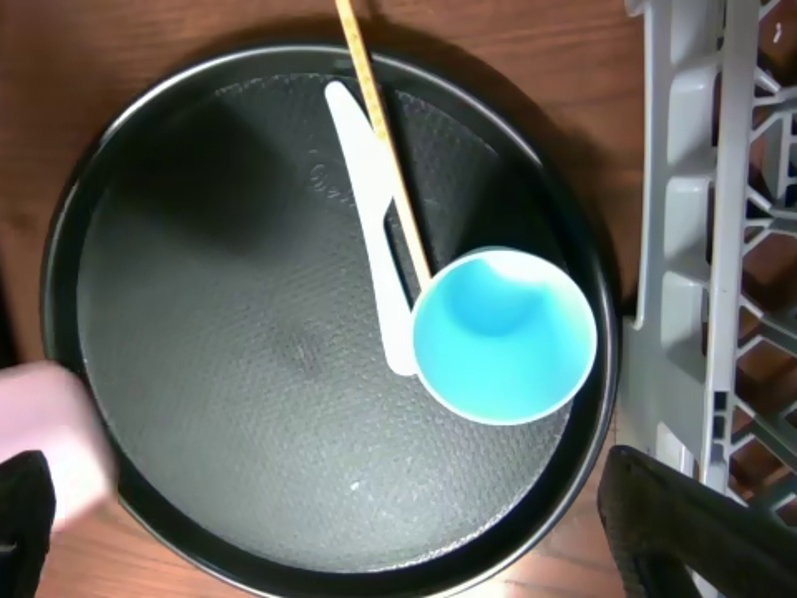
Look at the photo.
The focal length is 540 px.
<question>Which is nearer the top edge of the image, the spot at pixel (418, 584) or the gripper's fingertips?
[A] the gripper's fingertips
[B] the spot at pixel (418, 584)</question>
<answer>A</answer>
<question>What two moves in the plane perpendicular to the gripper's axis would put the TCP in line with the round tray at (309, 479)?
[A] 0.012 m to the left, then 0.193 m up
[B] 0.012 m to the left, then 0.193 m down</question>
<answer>B</answer>
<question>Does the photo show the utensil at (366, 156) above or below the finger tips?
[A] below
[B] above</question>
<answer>B</answer>
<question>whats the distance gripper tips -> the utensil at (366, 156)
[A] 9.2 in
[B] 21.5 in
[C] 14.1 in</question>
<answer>A</answer>
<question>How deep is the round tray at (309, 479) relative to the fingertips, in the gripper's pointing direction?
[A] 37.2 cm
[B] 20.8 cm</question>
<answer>B</answer>
